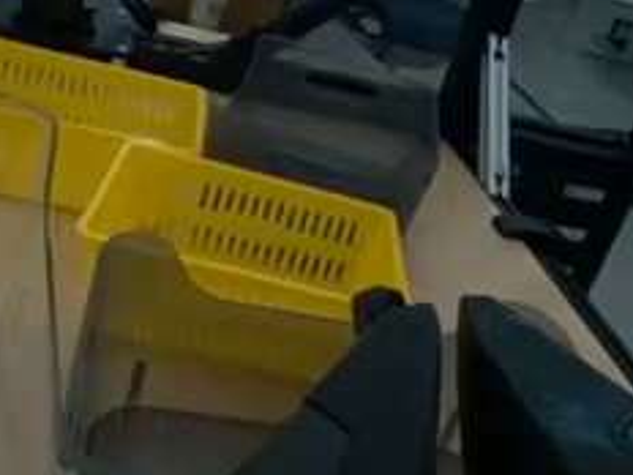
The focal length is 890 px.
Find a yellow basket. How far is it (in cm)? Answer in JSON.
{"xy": [282, 247], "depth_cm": 51.2}
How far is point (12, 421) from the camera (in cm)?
34.1
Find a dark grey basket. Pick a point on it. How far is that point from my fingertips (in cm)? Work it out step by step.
Where the fingertips would meet: pixel (460, 346), depth ≈ 11.0 cm
Dark grey basket: pixel (326, 124), depth ≈ 74.7 cm
Forward = object depth - fingertip depth = 74.7 - 11.0 = 63.7 cm
Right of the fingertips ≈ -5.4 cm
Down from the fingertips ≈ -7.6 cm
Distance = sqrt(forward^2 + right^2 + down^2) = sqrt(63.7^2 + (-5.4)^2 + (-7.6)^2) = 64.4 cm
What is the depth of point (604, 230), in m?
0.903
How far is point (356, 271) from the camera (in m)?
0.514
